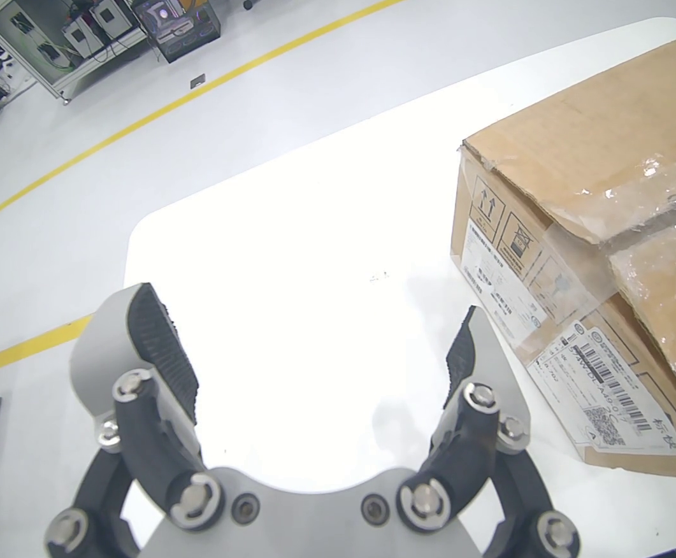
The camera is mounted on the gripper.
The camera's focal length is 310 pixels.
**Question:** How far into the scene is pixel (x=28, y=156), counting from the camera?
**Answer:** Roughly 2.210 meters.

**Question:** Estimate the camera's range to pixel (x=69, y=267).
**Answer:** Approximately 1.475 meters.

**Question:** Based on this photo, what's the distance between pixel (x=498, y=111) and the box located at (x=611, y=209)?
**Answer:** Somewhere around 0.345 meters.

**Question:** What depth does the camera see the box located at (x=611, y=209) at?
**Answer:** It's 0.175 meters away.

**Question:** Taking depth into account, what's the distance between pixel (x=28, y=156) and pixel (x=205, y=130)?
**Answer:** Just about 1.878 meters.

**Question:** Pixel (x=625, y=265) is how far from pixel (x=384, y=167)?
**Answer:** Approximately 0.343 meters.

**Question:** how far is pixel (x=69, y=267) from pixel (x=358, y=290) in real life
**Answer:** I'd say 1.829 meters.

